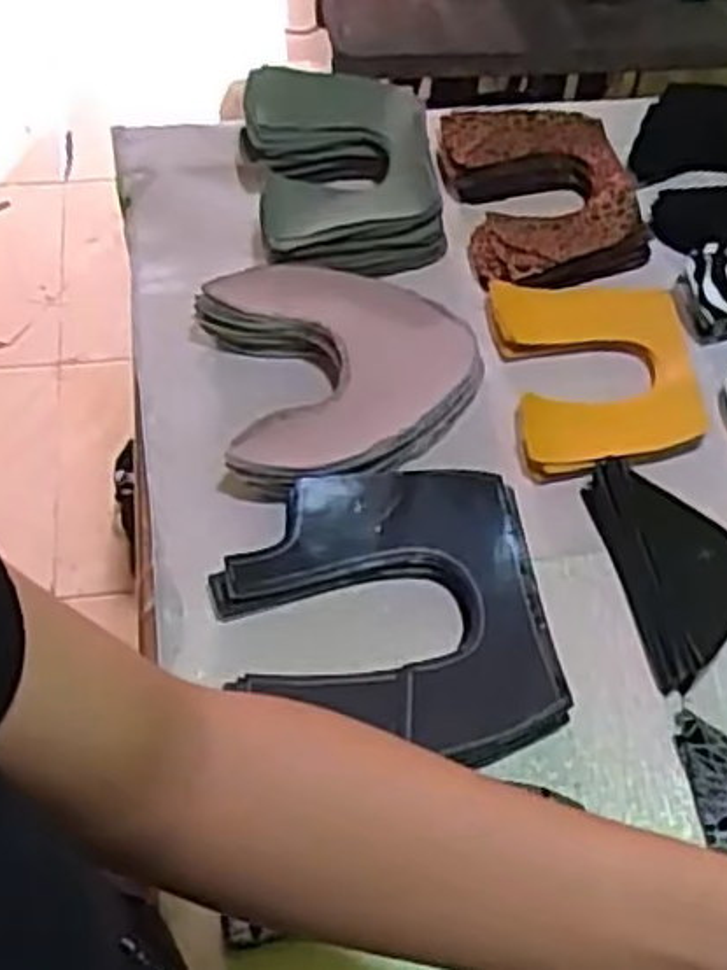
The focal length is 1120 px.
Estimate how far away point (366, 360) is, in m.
0.707
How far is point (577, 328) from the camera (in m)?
0.740
